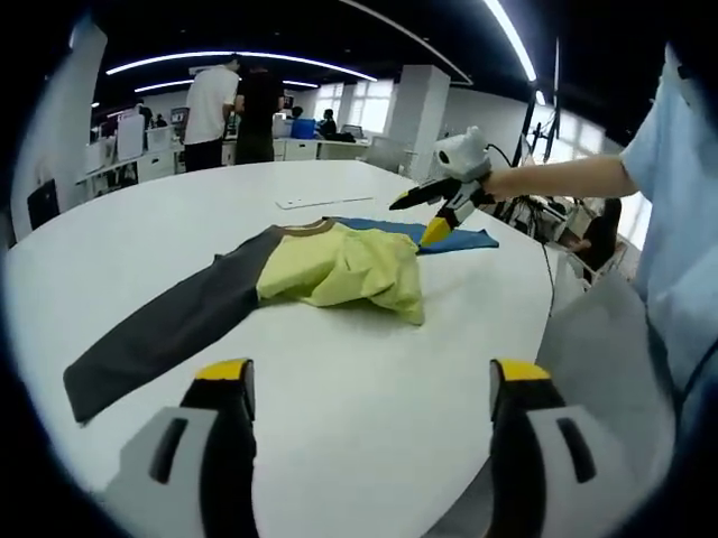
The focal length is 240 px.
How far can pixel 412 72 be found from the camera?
3.539m

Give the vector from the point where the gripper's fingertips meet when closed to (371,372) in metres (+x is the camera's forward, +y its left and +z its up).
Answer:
(0.095, -0.005, -0.059)

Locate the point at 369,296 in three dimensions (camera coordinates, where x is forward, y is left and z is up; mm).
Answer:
(266, 0, -37)

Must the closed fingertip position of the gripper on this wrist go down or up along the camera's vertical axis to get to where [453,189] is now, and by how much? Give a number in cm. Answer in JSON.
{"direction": "up", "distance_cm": 17.0}

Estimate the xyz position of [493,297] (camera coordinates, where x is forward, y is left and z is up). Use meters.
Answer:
(0.368, -0.214, -0.059)

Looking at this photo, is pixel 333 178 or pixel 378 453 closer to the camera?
pixel 378 453

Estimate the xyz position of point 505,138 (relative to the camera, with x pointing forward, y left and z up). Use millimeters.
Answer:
(3788, -2807, 2589)

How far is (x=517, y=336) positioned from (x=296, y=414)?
31.2cm

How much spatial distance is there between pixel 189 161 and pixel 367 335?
2.102 m

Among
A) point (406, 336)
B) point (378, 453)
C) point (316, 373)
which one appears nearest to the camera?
point (378, 453)

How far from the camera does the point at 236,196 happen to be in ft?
1.791

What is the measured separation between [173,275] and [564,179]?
0.604m

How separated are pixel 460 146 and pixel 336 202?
15.13 inches

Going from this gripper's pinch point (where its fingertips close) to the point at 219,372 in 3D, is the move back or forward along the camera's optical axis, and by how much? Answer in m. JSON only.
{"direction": "back", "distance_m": 0.040}

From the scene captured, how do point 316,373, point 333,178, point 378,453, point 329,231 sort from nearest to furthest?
point 378,453 → point 316,373 → point 329,231 → point 333,178

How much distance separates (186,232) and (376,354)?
0.414 metres

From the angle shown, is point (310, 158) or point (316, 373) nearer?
point (316, 373)

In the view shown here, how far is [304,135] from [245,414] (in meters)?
2.857

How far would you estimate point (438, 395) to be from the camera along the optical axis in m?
0.206

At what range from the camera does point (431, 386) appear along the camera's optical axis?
21.4cm

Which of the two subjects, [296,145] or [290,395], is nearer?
[290,395]

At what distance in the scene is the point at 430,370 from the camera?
231mm

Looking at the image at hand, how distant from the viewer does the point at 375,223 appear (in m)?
0.531

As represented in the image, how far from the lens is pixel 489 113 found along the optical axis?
3814 mm

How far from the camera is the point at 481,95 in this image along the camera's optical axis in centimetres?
374.9

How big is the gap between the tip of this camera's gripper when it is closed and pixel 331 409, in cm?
9.9

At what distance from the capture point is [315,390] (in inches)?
7.49
